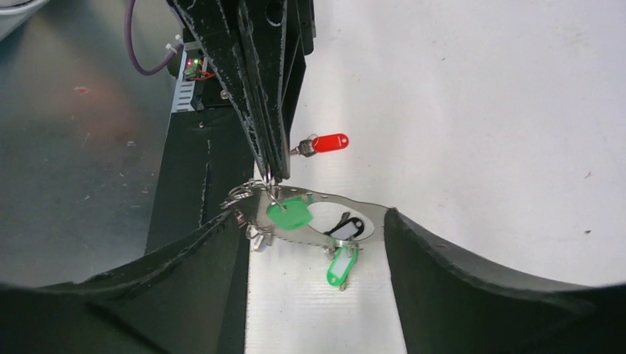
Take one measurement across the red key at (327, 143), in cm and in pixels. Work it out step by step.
True span ≈ 4.6 cm
Edge pixels: (312, 146), (347, 140)
Span in the image = √((347 - 312)² + (146 - 140)²) = 36 px
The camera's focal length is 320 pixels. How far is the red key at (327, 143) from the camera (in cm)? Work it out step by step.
Distance = focal length · true span / span in the image = 320 · 4.6 / 36 = 40.9 cm
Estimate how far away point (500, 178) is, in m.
0.383
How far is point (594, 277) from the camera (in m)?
0.333
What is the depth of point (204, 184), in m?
0.405
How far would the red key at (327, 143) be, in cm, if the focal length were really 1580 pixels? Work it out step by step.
Distance = focal length · true span / span in the image = 1580 · 4.6 / 36 = 201.9 cm
